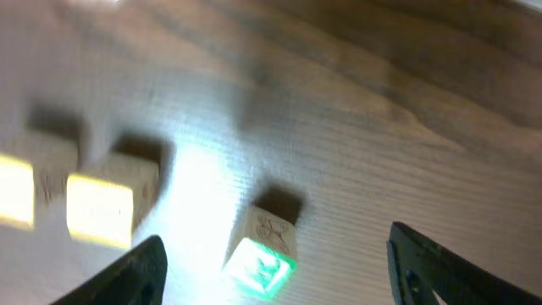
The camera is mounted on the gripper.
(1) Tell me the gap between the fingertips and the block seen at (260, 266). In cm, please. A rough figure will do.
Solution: 4
